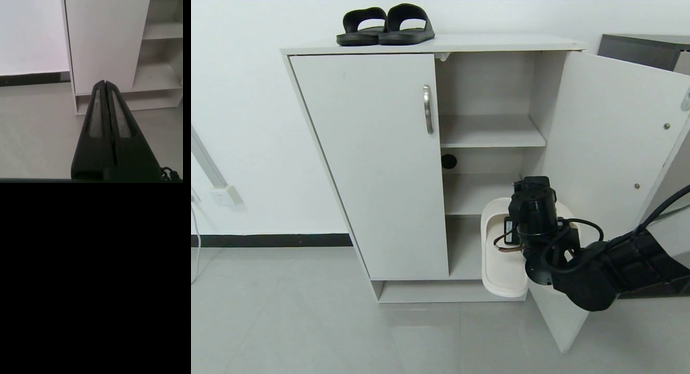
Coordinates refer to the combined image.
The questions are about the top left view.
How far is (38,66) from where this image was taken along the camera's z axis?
2.476 ft

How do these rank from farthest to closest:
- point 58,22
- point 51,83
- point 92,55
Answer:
1. point 51,83
2. point 58,22
3. point 92,55

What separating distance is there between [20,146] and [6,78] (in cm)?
34.6

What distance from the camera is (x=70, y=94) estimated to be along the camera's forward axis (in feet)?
2.52

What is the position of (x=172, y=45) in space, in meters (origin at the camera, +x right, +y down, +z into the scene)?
(0.322, -0.184, 0.668)

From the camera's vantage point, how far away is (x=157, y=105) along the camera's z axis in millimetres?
713

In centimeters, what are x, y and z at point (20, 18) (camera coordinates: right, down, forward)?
(-26.8, -27.3, 62.2)

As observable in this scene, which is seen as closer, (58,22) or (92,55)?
(92,55)

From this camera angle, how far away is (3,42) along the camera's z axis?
2.203 feet

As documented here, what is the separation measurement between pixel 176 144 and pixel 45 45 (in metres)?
0.64

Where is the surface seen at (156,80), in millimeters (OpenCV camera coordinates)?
(250, -42, 645)

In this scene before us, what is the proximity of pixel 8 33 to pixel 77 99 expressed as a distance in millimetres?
376

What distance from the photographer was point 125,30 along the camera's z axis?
0.46 metres

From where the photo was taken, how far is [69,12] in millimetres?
412

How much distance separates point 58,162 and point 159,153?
1.128 ft

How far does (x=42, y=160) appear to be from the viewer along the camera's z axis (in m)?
0.55

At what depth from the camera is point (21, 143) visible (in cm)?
59.2

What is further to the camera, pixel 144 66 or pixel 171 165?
pixel 144 66

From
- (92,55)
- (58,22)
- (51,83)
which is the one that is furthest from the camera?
(51,83)

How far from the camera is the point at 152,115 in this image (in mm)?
691

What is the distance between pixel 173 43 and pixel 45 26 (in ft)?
1.66

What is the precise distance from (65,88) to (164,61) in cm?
46.0
